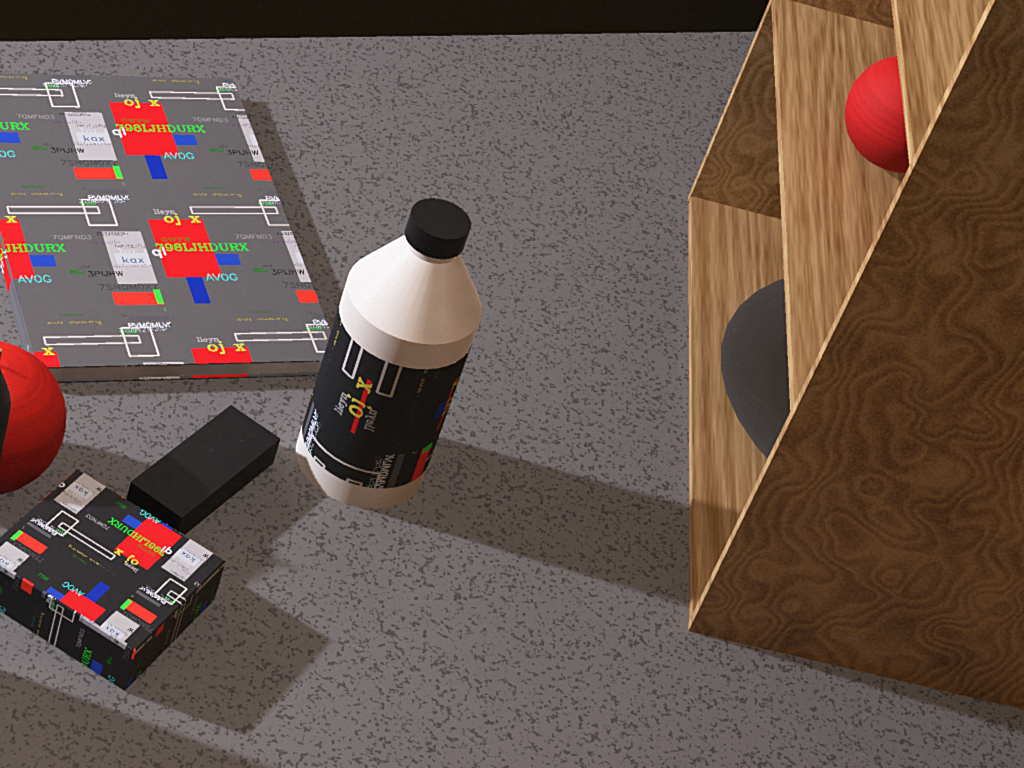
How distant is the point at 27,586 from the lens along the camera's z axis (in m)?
1.162

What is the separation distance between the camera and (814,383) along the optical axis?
3.882 feet

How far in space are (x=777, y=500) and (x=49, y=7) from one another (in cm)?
90.4

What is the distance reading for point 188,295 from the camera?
1.362 meters

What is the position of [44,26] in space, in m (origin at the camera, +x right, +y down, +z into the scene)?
(-0.357, -0.273, 1.930)

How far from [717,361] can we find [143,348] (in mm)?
339

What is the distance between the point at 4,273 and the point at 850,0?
20.06 inches

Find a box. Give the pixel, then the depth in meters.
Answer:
(103, 578), 1.175 meters

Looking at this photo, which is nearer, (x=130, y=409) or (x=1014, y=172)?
(x=1014, y=172)

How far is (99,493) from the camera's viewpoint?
1.213 metres

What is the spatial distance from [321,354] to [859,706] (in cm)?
33.9

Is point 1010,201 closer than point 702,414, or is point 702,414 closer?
point 1010,201

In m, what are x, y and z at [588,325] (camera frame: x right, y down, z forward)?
(0.044, -0.034, 1.457)

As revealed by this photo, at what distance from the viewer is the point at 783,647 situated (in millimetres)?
1303

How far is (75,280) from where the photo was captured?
1.346 m

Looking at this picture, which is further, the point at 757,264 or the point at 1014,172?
the point at 757,264

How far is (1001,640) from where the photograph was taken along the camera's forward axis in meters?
1.291

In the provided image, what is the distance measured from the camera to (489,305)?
1.445 meters
